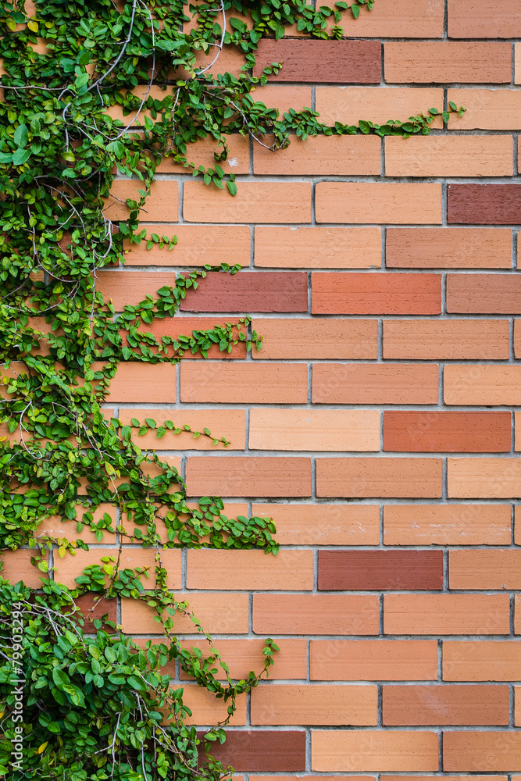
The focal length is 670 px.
* **the orange brick near (315, 429) distance to camera:** 111.9 cm.
* **length estimate for the dark red brick near (249, 293):** 19.9 cm.
* **the brown brick near (376, 294) real-world length:** 21.3 cm.
